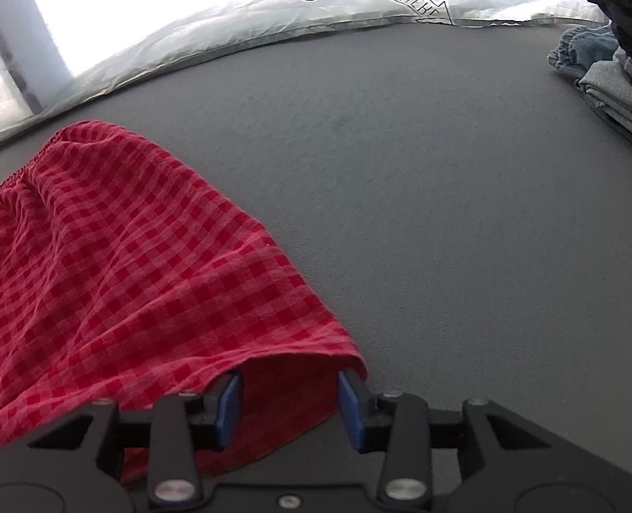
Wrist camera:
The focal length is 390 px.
Tell me the distance between the camera and the spot at pixel 160,349. [inches] No need to be exact.
Somewhere near 7 inches.

Please compute the straight-line distance between the spot at pixel 247,102 and the spot at pixel 488,434. [inches] No need to be exact.
I get 13 inches.

The spot at pixel 280,161 is how far from the spot at pixel 519,221? [inches] No need to be exact.
7 inches

From the camera, how far is the spot at pixel 488,434? [inches] No need to be exact.
I'd estimate 3 inches.

The spot at pixel 519,221 vs the spot at pixel 247,102: is the first one nearer the camera? Answer yes or no.
yes

I'd like the distance from the camera to the spot at pixel 35,136. [inches] No need to be exact.
14 inches or so.

How far is the spot at pixel 160,349 located from the spot at pixel 561,185? [inches] No need to be exact.
~11 inches

